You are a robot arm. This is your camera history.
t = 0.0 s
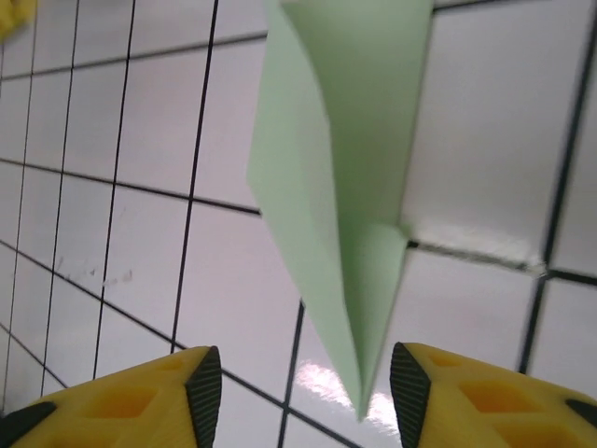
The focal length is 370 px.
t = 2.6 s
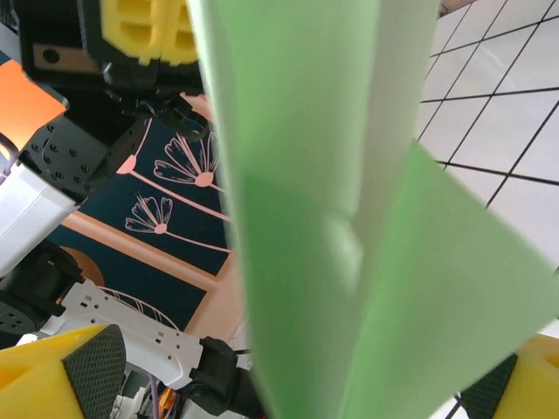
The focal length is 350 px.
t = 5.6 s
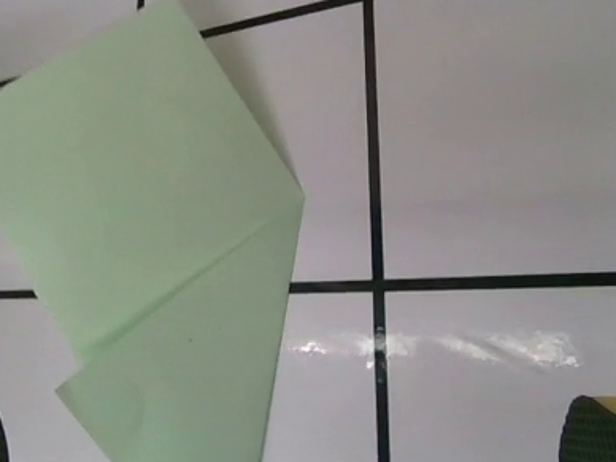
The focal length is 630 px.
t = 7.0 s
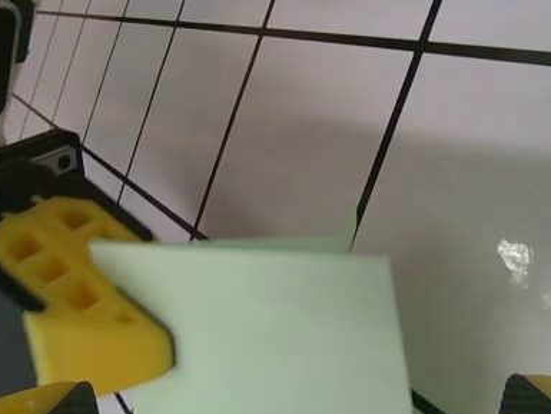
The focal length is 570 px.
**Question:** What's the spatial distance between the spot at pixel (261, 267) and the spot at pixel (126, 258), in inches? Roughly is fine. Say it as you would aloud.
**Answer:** two inches

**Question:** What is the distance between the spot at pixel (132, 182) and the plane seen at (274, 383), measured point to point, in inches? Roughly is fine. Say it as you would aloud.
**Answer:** nine inches

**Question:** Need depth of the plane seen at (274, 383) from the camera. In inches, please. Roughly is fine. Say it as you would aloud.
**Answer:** six inches

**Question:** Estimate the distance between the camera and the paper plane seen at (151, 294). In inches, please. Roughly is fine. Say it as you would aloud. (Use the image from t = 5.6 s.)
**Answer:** nine inches

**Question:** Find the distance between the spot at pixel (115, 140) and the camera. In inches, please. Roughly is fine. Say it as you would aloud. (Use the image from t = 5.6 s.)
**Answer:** nine inches

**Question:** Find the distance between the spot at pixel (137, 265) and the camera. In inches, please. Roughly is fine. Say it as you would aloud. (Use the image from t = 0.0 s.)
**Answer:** eleven inches

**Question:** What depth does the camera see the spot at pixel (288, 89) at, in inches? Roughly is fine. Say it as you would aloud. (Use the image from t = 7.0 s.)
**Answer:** nine inches

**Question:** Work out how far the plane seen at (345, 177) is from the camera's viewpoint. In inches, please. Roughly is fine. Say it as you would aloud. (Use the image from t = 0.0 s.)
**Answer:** seven inches

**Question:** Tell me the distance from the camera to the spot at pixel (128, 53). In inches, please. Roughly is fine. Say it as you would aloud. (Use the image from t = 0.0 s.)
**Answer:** twelve inches

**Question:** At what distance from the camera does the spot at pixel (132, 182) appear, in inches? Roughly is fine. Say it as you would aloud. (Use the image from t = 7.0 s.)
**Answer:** fourteen inches

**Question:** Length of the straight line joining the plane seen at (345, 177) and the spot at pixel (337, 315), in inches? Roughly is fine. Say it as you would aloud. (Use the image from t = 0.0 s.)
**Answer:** three inches

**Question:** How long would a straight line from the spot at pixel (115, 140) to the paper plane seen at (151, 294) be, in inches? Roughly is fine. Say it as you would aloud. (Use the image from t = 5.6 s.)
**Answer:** two inches

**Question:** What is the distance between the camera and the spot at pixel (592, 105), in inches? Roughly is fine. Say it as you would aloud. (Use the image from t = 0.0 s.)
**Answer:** five inches

